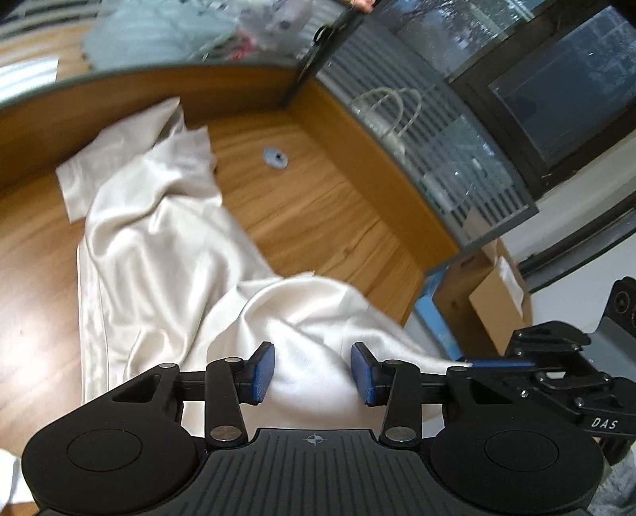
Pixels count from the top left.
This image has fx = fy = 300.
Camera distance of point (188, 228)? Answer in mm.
Somewhere near 345 mm.
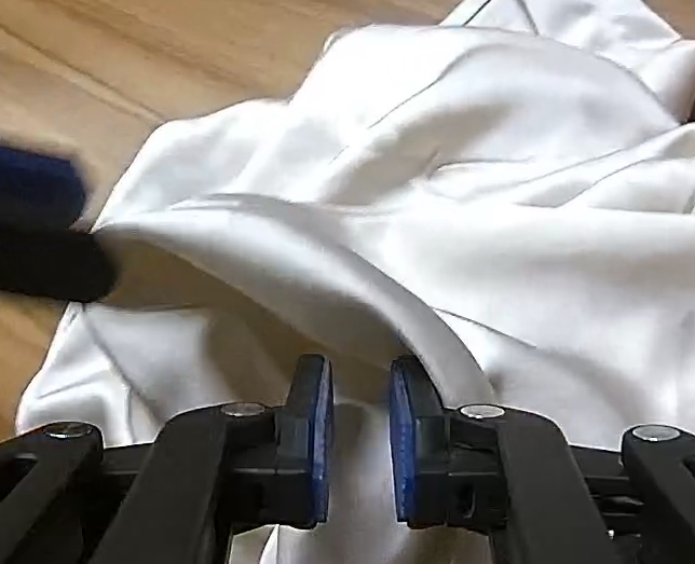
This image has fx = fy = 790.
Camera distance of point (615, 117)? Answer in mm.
Somewhere near 229 mm.
